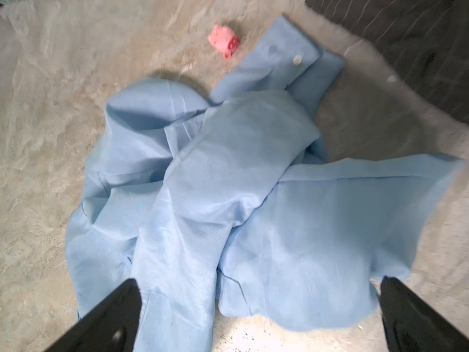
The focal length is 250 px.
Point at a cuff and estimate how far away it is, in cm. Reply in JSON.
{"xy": [292, 61], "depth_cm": 31.4}
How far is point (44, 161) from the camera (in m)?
0.43
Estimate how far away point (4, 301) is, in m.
0.41
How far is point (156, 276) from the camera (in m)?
0.22
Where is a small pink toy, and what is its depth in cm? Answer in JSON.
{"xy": [224, 40], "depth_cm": 32.0}
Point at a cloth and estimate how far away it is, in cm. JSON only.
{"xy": [239, 201], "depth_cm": 18.0}
